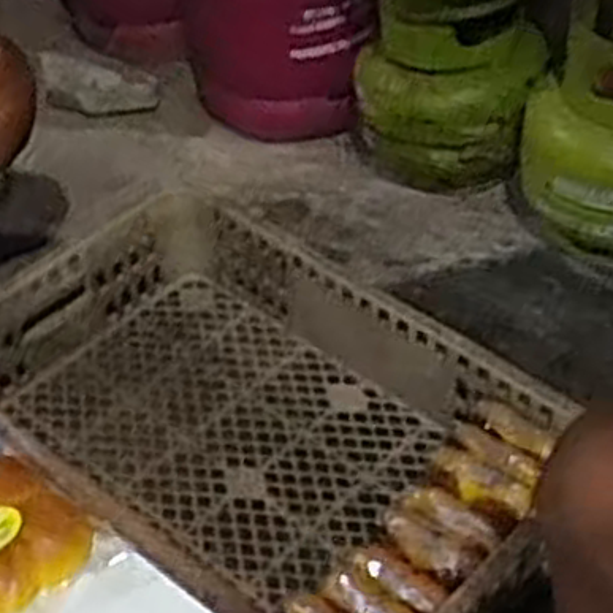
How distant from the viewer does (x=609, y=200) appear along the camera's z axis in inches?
49.55

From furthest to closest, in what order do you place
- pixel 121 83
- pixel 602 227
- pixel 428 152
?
pixel 121 83
pixel 428 152
pixel 602 227

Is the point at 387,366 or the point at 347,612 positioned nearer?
the point at 347,612

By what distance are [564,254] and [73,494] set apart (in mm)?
783

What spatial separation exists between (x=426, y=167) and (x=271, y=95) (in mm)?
287

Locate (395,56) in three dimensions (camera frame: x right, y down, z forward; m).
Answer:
(0.110, -0.307, 1.403)

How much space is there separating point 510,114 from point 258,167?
1.257 ft

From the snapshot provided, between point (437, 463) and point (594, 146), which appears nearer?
point (437, 463)

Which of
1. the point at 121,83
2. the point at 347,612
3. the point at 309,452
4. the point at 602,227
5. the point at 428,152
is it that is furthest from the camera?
the point at 121,83

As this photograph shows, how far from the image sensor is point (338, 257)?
4.654ft

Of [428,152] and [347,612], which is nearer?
[347,612]

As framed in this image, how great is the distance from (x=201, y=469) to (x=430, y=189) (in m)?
0.524

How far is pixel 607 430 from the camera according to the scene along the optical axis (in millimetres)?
571

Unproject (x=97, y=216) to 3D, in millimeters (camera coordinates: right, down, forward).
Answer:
(-278, -119, 1532)

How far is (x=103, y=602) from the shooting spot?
2.446ft

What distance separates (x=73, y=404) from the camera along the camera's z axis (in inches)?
48.22

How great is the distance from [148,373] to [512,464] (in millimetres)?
454

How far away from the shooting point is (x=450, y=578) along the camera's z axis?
0.925 meters

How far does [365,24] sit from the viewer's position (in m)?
1.511

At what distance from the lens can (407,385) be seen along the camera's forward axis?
1.180 metres

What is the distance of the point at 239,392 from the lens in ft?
4.060

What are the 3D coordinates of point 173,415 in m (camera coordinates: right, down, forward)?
(-0.143, 0.118, 1.216)

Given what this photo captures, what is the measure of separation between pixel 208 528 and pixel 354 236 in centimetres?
48.3
